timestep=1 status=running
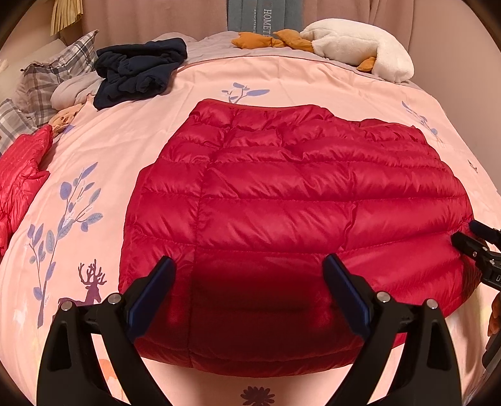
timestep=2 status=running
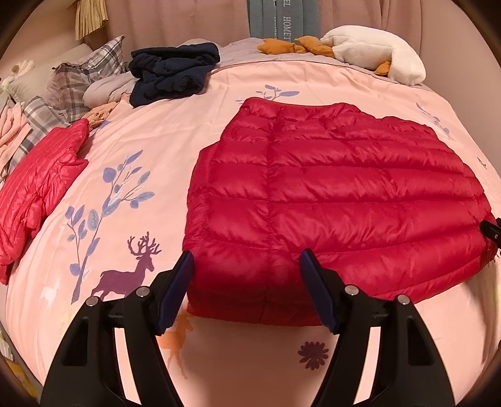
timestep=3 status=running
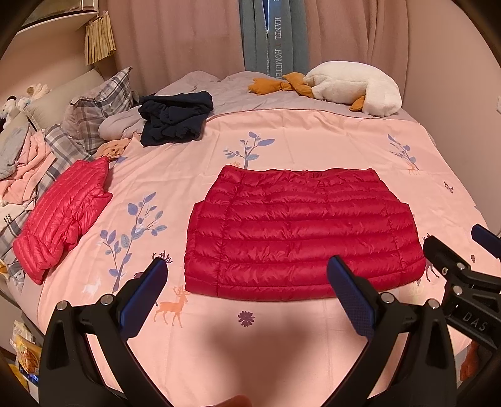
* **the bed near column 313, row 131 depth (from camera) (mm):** 650
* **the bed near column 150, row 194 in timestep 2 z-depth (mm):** 246
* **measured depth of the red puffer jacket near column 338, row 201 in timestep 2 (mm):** 127
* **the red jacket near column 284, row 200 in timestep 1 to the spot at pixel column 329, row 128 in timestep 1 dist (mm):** 88
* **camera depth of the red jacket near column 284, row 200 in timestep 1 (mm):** 121
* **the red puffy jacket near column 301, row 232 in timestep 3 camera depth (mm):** 276
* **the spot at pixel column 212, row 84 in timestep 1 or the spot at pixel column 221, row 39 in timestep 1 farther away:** spot at pixel column 221, row 39 in timestep 1
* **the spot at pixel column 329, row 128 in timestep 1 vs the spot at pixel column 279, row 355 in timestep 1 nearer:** spot at pixel column 279, row 355 in timestep 1
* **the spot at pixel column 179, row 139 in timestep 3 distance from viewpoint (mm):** 671
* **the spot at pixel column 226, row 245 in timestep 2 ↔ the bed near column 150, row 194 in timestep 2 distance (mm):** 179
